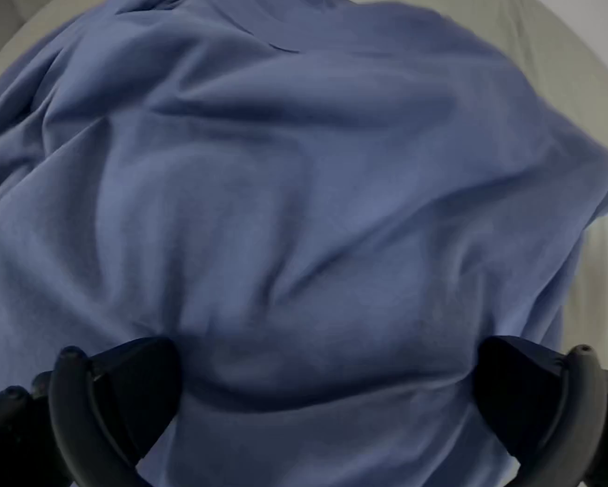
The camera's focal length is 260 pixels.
The distance from the camera to the surface at (x=247, y=331) is 12.2 centimeters.
The distance from the camera to the surface at (x=205, y=119) is 12.8 centimeters.
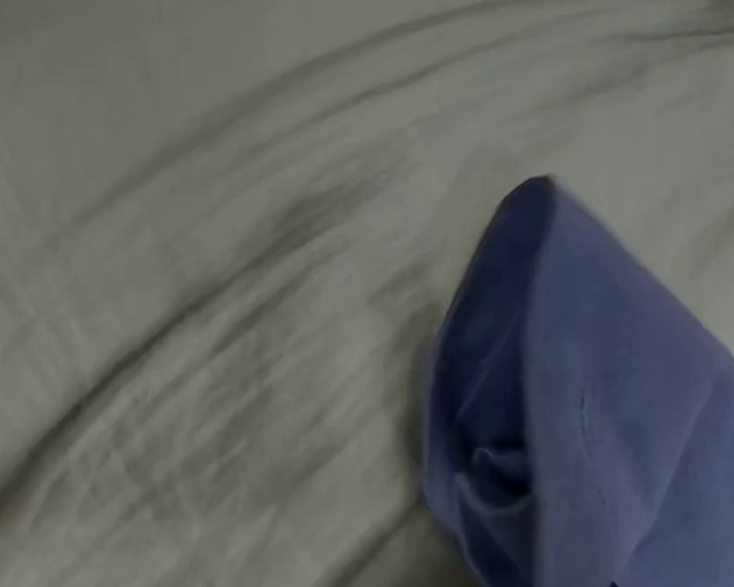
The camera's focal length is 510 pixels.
The distance from the camera to the surface at (x=388, y=117) is 11.3 centimeters.
The distance from the camera to the surface at (x=669, y=119) is 14.8 centimeters.
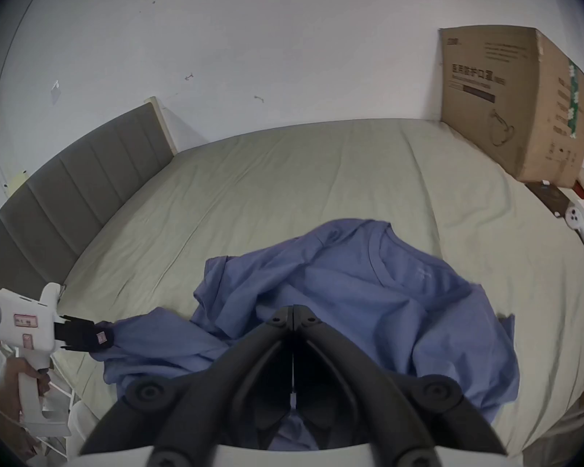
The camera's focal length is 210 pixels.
The distance from the camera to the surface at (x=256, y=191) is 50.4 centimeters.
The distance from the camera to the surface at (x=255, y=89) is 81.4 centimeters.
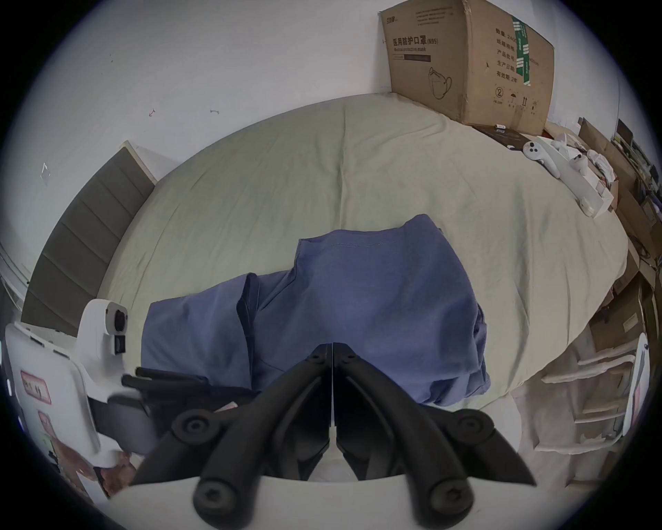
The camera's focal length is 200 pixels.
The distance from the camera to the surface at (x=460, y=218) is 23.1 centimeters.
The distance from the camera to the surface at (x=438, y=162) is 30.7 centimeters.
